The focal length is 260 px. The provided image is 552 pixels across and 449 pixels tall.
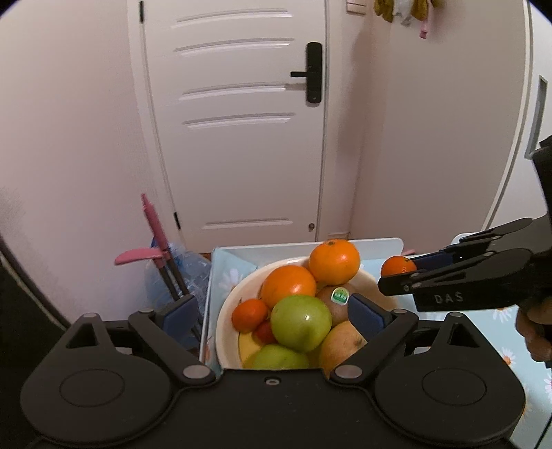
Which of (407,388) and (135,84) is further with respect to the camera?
(135,84)

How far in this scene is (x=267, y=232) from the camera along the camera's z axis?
4.720ft

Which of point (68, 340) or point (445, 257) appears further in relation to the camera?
point (445, 257)

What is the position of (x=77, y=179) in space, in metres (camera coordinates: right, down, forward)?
(-0.566, -0.170, 0.568)

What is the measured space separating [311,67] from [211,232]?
0.99m

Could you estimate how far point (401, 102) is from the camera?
71.6cm

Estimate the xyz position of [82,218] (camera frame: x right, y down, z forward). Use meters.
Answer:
(-0.560, -0.060, 0.604)

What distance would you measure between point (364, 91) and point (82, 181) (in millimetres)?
1147

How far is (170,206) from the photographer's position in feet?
4.17

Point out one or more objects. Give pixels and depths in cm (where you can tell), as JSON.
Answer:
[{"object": "green apple", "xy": [301, 323], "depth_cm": 21.3}, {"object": "cream bowl", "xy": [227, 300], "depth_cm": 27.3}, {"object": "stickered brown fruit", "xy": [339, 297], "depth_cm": 26.3}, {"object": "white door", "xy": [241, 138], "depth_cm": 108.5}, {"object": "small tangerine", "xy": [249, 315], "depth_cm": 25.3}, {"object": "water jug", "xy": [186, 273]}]

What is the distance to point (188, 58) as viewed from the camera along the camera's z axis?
834 millimetres

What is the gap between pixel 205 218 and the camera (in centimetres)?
134.6

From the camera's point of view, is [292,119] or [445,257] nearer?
[445,257]

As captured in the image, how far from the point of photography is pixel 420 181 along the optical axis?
69.6cm

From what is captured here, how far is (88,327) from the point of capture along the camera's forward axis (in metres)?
0.08

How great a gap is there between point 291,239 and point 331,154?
545mm

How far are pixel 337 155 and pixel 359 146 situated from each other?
119 mm

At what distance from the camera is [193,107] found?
97.4 centimetres
